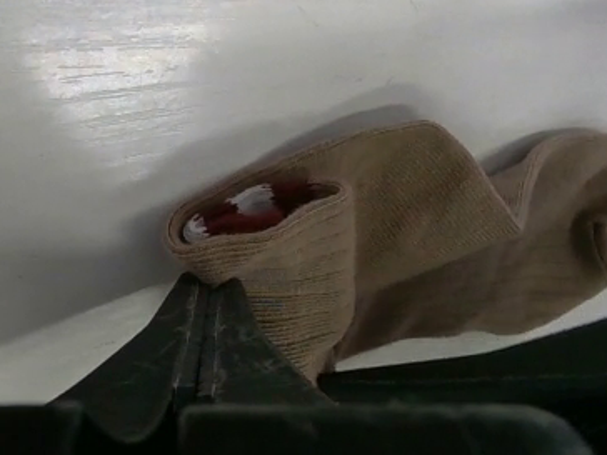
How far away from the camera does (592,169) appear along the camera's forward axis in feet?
0.688

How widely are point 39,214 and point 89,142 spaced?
0.018 meters

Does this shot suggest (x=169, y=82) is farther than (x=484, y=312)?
No

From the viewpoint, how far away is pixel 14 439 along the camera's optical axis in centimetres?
3.2

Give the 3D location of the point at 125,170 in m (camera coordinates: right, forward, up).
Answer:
(-0.037, 0.132, 0.012)

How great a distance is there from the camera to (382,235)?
18.1 cm

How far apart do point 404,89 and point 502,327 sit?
10.2 cm

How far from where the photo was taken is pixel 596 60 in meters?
0.212

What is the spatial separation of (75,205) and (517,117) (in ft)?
0.445

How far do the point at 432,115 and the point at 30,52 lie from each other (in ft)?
0.355

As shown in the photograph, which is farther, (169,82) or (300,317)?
(300,317)

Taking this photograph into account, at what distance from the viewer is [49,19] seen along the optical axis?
0.354 ft

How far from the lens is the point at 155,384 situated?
0.083 meters

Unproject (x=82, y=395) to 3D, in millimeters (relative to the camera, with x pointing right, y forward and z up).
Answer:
(-27, 78, -21)

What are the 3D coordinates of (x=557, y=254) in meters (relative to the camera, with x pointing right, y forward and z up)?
(0.083, 0.225, -0.009)

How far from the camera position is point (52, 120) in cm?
11.7

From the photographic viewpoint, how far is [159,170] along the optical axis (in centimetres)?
13.6

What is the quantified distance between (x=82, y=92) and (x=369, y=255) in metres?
0.094

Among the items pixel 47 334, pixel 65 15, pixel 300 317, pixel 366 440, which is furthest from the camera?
pixel 300 317

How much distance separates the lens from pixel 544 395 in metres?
0.164

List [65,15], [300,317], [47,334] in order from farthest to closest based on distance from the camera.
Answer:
[300,317], [47,334], [65,15]

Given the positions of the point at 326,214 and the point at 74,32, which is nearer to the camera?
the point at 74,32
